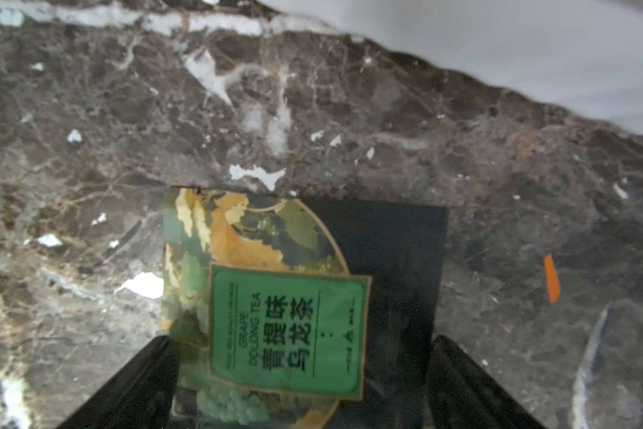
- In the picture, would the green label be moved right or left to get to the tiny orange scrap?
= right
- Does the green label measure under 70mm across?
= Yes
